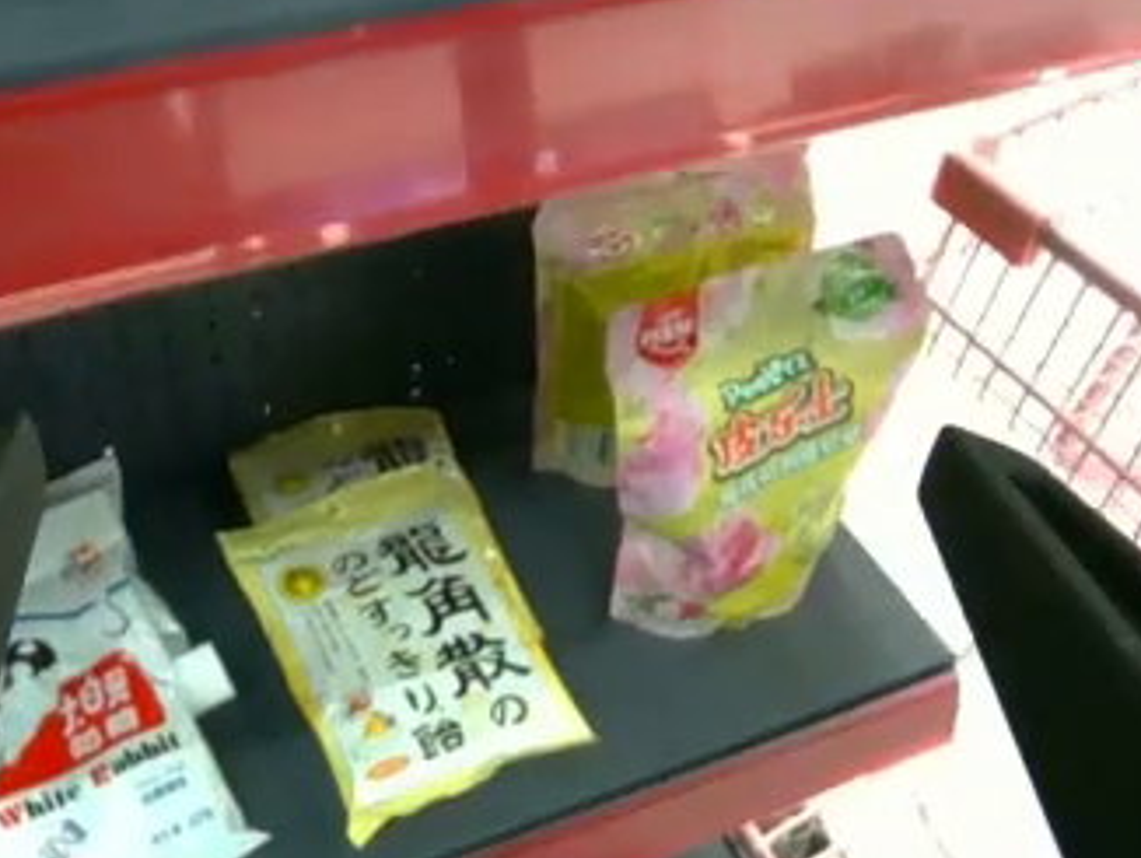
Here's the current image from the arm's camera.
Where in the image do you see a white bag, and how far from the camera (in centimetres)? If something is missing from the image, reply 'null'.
(92,758), 52.5 cm
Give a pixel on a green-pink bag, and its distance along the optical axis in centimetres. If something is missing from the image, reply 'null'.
(757,443), 54.4 cm
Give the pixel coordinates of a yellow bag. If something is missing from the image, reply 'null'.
(425,635)
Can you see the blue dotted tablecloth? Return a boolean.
false
